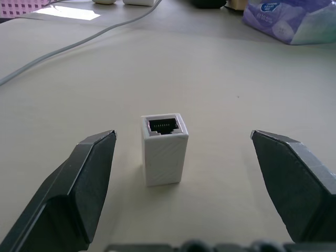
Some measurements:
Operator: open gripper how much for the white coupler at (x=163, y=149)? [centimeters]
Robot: 2.2
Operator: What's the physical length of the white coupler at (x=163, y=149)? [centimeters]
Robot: 4.0
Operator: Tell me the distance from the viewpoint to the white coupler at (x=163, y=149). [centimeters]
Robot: 10.3
